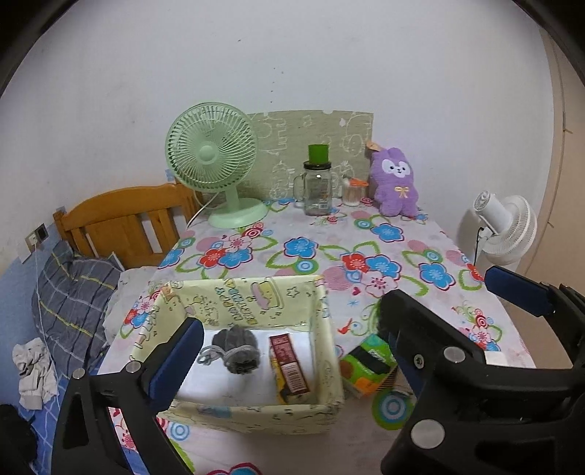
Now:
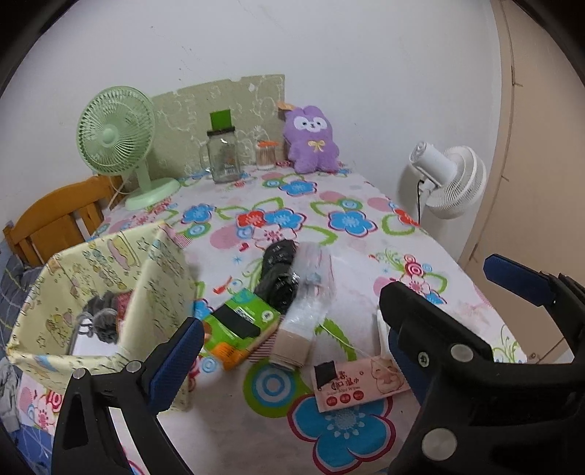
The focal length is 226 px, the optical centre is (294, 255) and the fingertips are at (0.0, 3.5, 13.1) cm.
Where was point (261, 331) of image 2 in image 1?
[390, 369]
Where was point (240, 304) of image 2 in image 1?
[372, 347]
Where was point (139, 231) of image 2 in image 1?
[290, 280]
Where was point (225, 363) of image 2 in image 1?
[365, 393]
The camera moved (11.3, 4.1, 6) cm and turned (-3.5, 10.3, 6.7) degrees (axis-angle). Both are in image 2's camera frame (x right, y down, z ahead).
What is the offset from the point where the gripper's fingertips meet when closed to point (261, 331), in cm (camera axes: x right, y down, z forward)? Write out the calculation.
In image 1: (390, 369)
Lens distortion: too large to triangulate
Depth ≈ 18.7 cm
Right of the camera ≈ -2.9 cm
Down from the camera ≈ 6.6 cm
Offset = (right, down, depth) - fingertips = (-2.9, 6.6, 18.7) - (0.0, 3.5, 13.1) = (-2.9, 3.1, 5.6) cm
Between the fingers? no
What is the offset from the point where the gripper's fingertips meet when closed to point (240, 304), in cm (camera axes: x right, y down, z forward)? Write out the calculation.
In image 1: (372, 347)
Lens distortion: too large to triangulate
Depth ≈ 21.0 cm
Right of the camera ≈ -5.3 cm
Down from the camera ≈ 4.7 cm
Offset = (right, down, depth) - fingertips = (-5.3, 4.7, 21.0) - (0.0, 3.5, 13.1) = (-5.3, 1.2, 7.9) cm
Between the fingers? no
